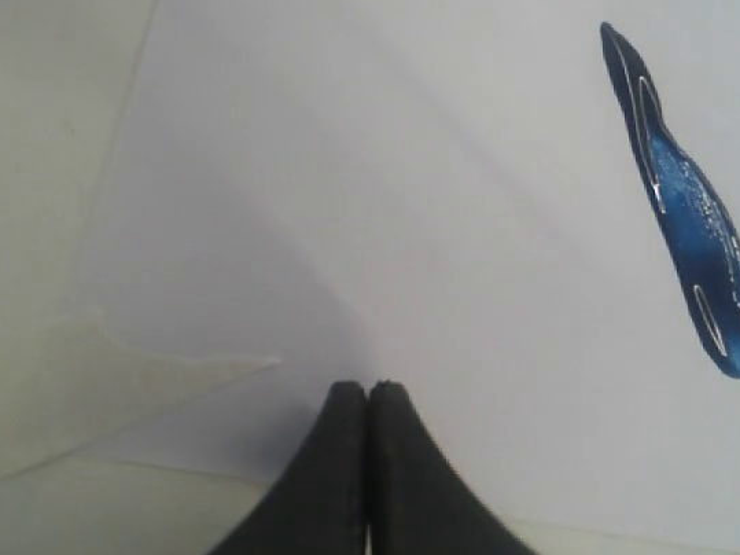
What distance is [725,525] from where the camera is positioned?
0.599 ft

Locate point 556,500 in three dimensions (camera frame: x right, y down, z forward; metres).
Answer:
(0.043, 0.051, 0.158)

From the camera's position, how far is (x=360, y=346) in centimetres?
13.8

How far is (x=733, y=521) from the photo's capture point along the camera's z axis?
0.184 meters

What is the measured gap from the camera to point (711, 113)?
0.181 m

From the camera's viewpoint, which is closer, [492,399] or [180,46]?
[180,46]

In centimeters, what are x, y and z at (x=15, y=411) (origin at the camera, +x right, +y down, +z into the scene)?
(-5.7, 2.2, 11.1)

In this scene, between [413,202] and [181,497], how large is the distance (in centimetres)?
7.3

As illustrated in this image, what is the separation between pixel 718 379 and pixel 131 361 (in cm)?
14.8

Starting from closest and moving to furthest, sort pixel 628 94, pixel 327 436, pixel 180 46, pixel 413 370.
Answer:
pixel 327 436 → pixel 180 46 → pixel 413 370 → pixel 628 94

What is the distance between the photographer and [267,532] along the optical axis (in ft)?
0.240

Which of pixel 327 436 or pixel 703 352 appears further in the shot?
pixel 703 352

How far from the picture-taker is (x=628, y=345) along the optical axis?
0.551 feet

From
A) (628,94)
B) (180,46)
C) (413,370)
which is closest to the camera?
(180,46)

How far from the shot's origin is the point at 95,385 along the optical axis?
11.6 centimetres

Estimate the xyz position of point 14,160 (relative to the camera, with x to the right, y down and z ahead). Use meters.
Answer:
(-0.058, -0.019, 0.110)

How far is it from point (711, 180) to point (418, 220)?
8.9cm

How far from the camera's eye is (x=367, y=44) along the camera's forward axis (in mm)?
137

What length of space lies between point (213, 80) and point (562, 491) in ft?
0.387

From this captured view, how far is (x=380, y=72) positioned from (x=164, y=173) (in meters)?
0.049

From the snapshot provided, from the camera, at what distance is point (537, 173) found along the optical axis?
156mm

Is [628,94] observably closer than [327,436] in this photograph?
No
